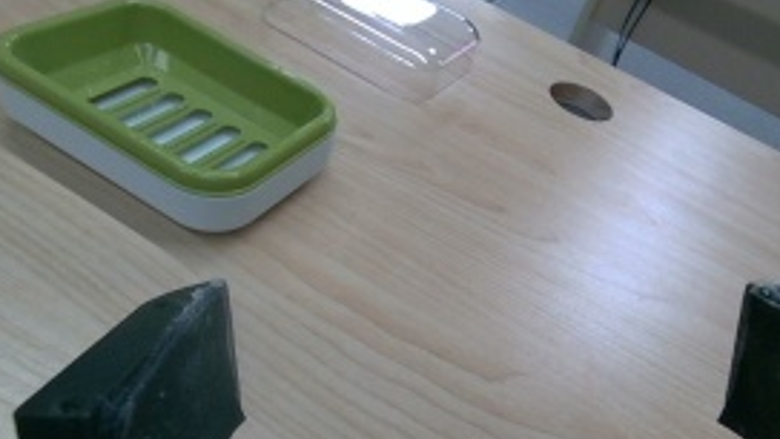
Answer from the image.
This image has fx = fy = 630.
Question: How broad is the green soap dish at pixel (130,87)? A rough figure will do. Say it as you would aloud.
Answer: thirteen centimetres

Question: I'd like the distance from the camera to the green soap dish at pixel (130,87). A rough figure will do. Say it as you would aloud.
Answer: thirty centimetres

